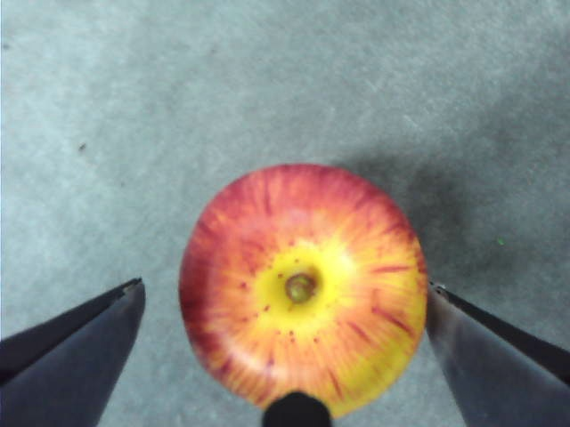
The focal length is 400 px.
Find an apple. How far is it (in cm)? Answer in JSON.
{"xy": [304, 285], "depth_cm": 9.3}
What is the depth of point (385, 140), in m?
0.151
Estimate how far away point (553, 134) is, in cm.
13.9
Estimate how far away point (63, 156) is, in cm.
18.4
